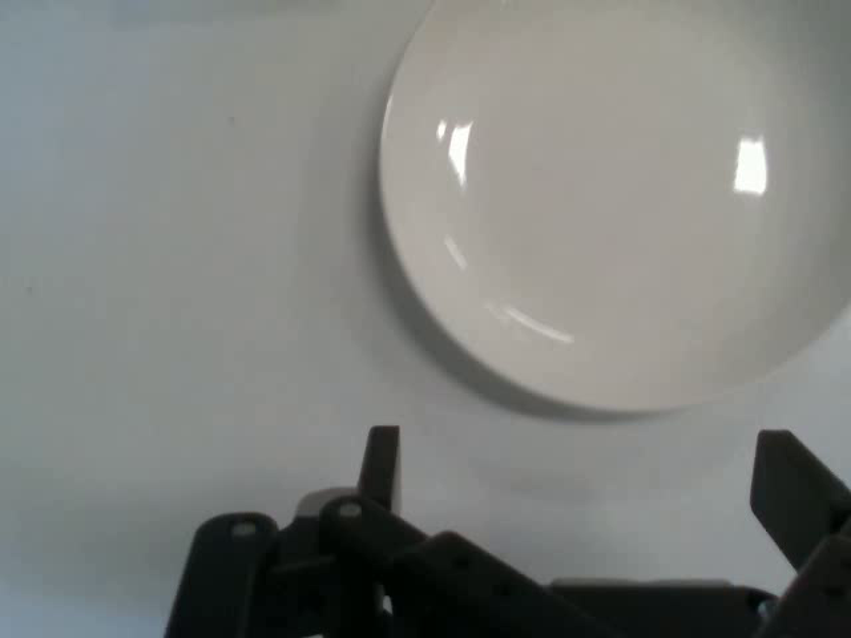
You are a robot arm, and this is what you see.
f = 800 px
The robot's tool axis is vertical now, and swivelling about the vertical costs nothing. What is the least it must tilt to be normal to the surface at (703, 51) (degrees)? 19
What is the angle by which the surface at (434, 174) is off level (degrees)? 29
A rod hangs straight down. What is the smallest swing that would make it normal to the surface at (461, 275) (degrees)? 30
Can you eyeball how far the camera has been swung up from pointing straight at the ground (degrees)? 7
